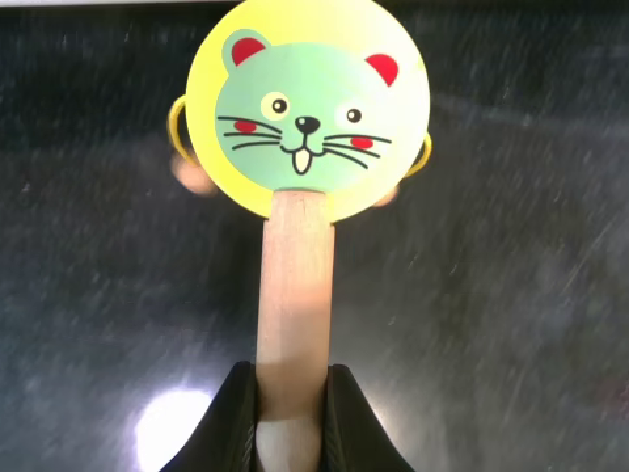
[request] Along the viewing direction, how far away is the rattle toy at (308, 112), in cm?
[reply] 8.4 cm, roughly.
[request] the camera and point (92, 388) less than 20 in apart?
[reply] yes
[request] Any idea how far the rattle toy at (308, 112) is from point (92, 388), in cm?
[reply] They're about 17.8 cm apart.
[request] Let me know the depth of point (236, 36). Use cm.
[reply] About 8.2 cm from the camera.
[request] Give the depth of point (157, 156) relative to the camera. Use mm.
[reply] Somewhere near 210 mm.
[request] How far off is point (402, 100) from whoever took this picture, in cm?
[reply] 8.7 cm from the camera.
